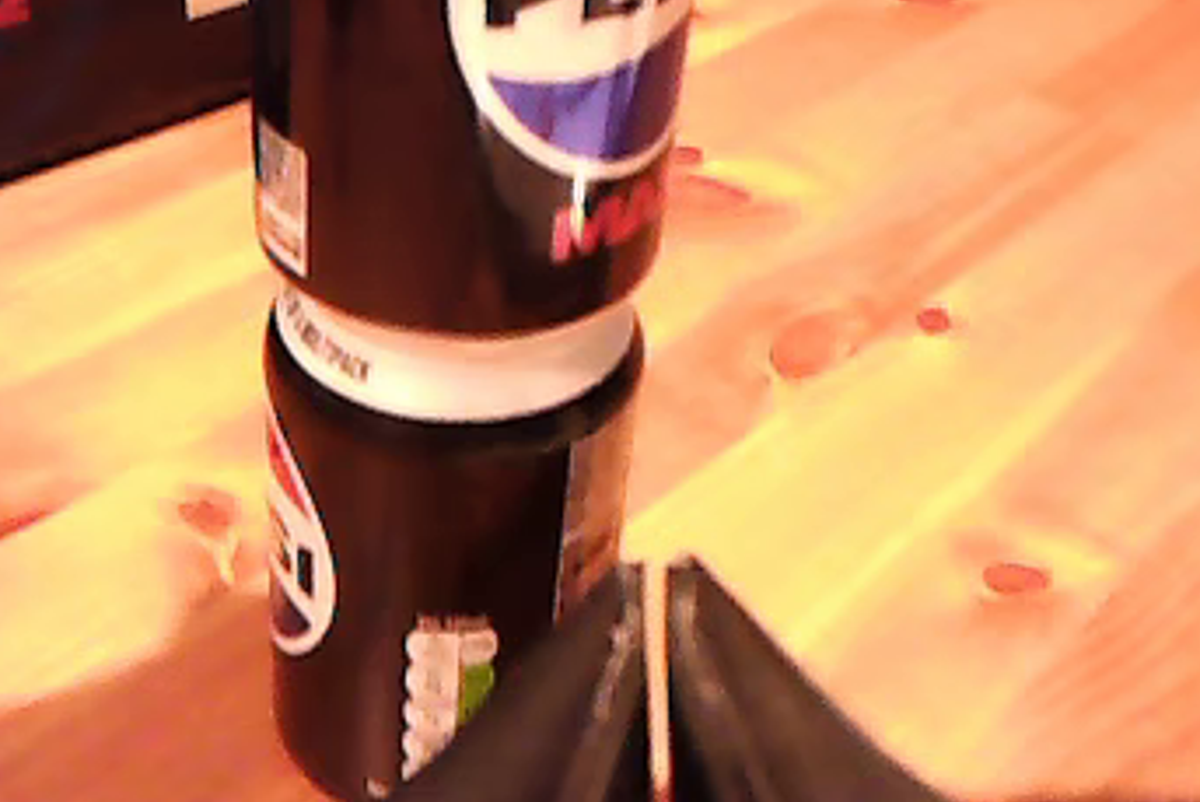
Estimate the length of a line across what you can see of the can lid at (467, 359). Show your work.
True size ≈ 5.1 cm
Edges: (289, 349), (614, 369)
Apparent size = √((614 - 289)² + (369 - 349)²) = 326 px
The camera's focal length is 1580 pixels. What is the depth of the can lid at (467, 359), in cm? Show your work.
Depth = focal length · true size / apparent size = 1580 · 5.1 / 326 = 24.7 cm
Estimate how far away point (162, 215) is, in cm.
46.7
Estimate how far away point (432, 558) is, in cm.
25.8
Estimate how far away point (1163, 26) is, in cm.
64.3
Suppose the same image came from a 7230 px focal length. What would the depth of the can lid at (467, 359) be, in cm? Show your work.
Depth = focal length · true size / apparent size = 7230 · 5.1 / 326 = 113.1 cm
